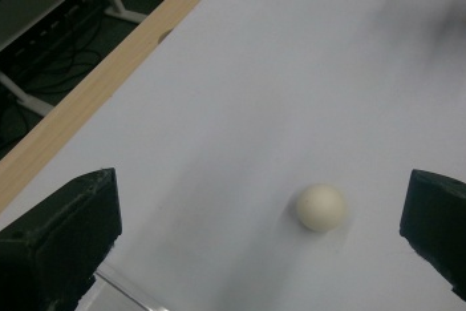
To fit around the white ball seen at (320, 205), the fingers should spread 1.6 inches.
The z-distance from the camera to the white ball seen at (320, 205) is 9.1 inches.
